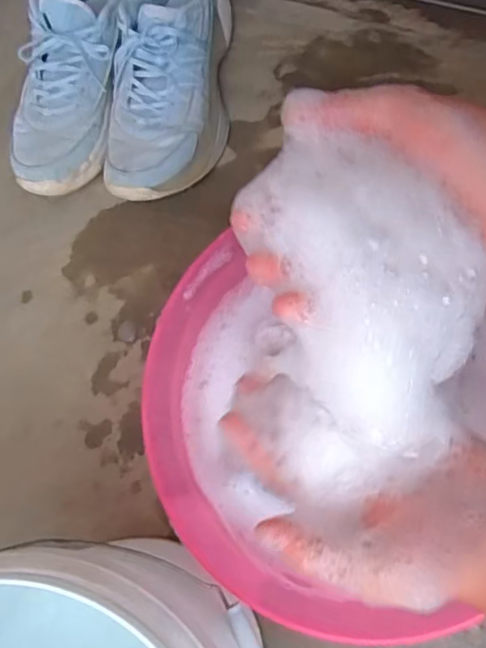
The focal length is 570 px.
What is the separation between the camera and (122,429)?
577 mm

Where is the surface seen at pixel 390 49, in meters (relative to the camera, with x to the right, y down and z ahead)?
(0.164, -0.304, 0.617)

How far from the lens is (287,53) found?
0.646 metres

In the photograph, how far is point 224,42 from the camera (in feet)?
2.083

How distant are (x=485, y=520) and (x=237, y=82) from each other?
0.550 metres

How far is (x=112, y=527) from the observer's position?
549 millimetres

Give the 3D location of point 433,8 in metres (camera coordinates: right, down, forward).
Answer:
(0.204, -0.338, 0.591)

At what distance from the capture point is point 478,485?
0.862 feet

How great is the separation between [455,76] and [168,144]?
321 mm

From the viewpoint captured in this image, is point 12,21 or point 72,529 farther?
point 12,21

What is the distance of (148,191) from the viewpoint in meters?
0.584

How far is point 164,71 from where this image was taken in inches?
22.79

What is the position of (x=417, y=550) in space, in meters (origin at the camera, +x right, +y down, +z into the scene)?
(0.076, 0.098, 0.245)

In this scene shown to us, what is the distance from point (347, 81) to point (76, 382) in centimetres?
43.6

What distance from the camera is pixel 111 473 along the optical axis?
573 millimetres

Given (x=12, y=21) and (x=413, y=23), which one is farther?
(x=12, y=21)

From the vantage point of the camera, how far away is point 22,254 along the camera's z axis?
645mm

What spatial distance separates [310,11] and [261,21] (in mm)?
59

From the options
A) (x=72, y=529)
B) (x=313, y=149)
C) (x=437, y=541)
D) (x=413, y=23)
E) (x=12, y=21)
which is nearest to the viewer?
(x=437, y=541)

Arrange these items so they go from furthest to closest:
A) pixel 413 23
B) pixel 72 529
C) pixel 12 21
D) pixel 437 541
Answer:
pixel 12 21 > pixel 413 23 > pixel 72 529 > pixel 437 541

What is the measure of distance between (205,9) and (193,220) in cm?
21.5

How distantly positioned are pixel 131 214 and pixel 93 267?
2.77 inches
